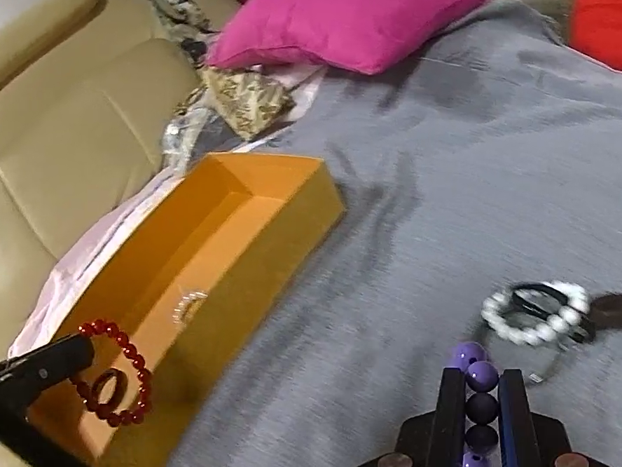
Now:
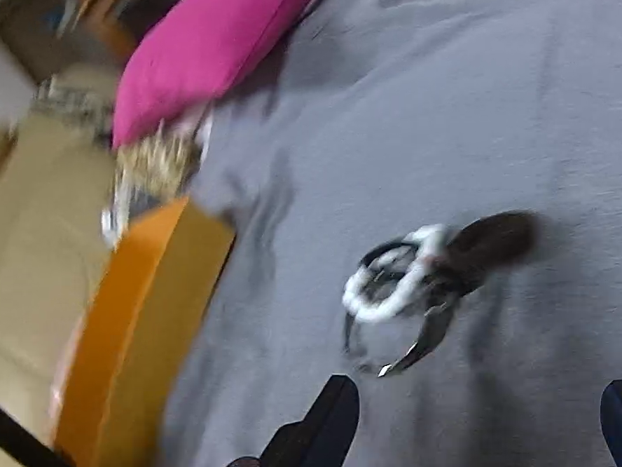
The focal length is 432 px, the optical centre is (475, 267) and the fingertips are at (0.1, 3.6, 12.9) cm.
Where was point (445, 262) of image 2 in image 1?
[590, 318]
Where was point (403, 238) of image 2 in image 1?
[545, 284]
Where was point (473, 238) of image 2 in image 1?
[607, 306]
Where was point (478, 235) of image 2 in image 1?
[612, 305]
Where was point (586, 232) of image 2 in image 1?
out of view
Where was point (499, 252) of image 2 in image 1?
out of view
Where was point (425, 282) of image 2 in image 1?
[569, 326]
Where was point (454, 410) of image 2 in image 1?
[568, 426]
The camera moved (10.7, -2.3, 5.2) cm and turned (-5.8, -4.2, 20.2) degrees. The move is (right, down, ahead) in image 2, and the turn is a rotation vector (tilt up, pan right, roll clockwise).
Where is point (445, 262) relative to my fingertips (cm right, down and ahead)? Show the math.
In image 1: (590, 318)
Lens distortion: small
Corrected for the turn = (590, 318) rotated by (5.8, 4.2, -20.2) degrees = (627, 226)
Disparity in x = 627 − 445 = 182 px
Pixels from centre = 627 − 475 = 152 px
Depth = (focal length × move right − pixels from centre × move ahead) / disparity = (432 × 10.7 − 152 × 5.2) / 182 = (4622.4 − 790.4) / 182 = 3832 / 182 = 21.1 cm
Right of the camera = (x − centre x) × depth / focal length = (445 − 475) × 21.1 / 432 = -1.5 cm
Down from the camera = (y − centre y) × depth / focal length = (262 − 267) × 21.1 / 432 = -0.2 cm
From the fingertips = (right, down, depth) − fingertips = (-1.5, -0.2, 21.1) − (0.1, 3.6, 12.9) = (-1.6, -3.8, 8.2) cm
Between the fingers? no
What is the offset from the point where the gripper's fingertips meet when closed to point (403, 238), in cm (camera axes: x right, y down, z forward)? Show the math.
In image 1: (545, 284)
Lens distortion: small
Corrected for the turn = (545, 284) rotated by (5.8, 4.2, -20.2) degrees = (572, 210)
Disparity in x = 572 − 403 = 169 px
Pixels from centre = 572 − 475 = 97 px
Depth = (focal length × move right − pixels from centre × move ahead) / disparity = (432 × 10.7 − 97 × 5.2) / 169 = (4622.4 − 504.4) / 169 = 4118 / 169 = 24.4 cm
Right of the camera = (x − centre x) × depth / focal length = (403 − 475) × 24.4 / 432 = -4.1 cm
Down from the camera = (y − centre y) × depth / focal length = (238 − 267) × 24.4 / 432 = -1.6 cm
From the fingertips = (right, down, depth) − fingertips = (-4.1, -1.6, 24.4) − (0.1, 3.6, 12.9) = (-4.2, -5.2, 11.5) cm
Between the fingers? no
